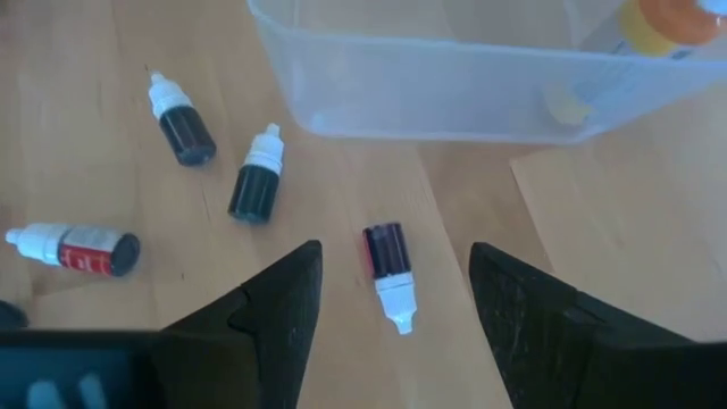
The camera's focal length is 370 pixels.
1. Actual length of the small dark bottle at 193,145, please.
A) 10.7 cm
B) 5.3 cm
B
2. depth of the small dark bottle at 193,145
A) 10.1 cm
B) 16.9 cm
B
3. need width of the small dark bottle at 193,145
1.7 cm
